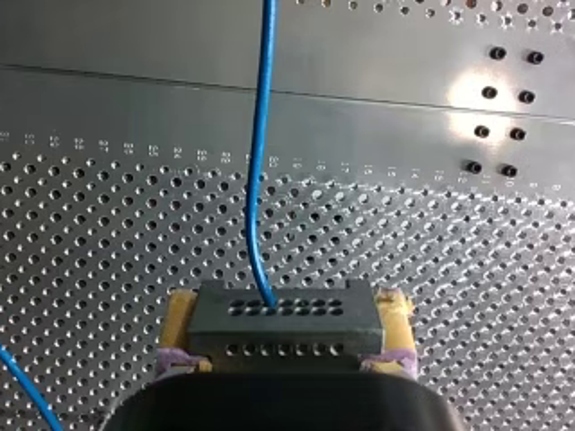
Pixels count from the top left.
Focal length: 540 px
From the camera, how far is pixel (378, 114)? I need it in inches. 17.6 in from the camera.
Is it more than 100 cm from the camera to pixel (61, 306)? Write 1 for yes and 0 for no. 0
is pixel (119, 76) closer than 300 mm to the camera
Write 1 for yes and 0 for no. 0
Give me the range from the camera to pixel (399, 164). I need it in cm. Maybe 46.1 cm.
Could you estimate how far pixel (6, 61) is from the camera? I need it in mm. Close to 431 mm.
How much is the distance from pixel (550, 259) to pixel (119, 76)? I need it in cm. Straight line: 40.3 cm.
